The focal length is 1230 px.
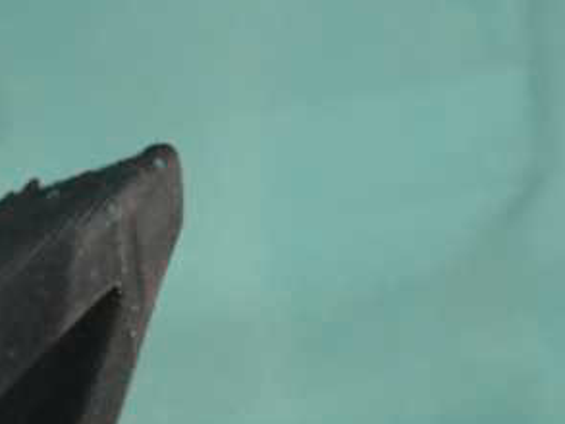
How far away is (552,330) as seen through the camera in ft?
1.50

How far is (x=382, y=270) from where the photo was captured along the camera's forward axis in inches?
17.13

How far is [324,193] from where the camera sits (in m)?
0.42

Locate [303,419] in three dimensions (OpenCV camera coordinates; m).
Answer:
(0.008, 0.078, 0.468)

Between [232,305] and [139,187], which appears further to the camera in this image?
[232,305]

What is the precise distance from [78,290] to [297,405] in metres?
0.34

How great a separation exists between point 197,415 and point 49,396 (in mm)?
327

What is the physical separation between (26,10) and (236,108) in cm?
7.1

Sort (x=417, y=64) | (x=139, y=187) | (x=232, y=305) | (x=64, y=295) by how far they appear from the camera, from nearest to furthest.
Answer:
(x=64, y=295) → (x=139, y=187) → (x=417, y=64) → (x=232, y=305)

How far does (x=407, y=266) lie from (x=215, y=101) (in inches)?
3.74

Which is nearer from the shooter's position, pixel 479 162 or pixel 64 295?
pixel 64 295

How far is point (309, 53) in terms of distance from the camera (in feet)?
1.27

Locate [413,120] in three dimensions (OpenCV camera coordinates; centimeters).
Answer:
(4.3, -3.0, 40.4)

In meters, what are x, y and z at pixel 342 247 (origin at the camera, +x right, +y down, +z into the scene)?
(0.021, 0.012, 0.428)

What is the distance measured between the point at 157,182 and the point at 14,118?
0.810 feet

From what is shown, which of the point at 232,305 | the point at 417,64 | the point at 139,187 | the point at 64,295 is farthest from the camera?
the point at 232,305

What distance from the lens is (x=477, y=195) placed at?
422 mm

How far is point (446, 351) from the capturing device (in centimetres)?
45.7

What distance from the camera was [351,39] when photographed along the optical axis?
1.267ft

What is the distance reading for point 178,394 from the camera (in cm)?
45.6

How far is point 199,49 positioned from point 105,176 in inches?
9.42

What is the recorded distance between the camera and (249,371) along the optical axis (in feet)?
1.49

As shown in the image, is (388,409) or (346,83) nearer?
(346,83)
